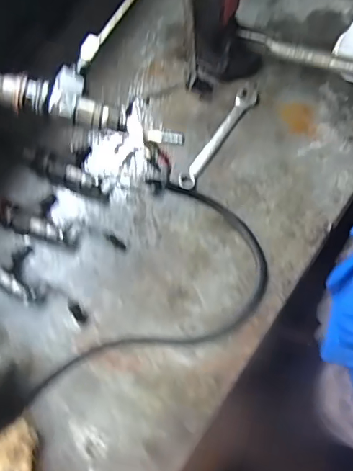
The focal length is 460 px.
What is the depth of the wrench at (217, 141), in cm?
65.5
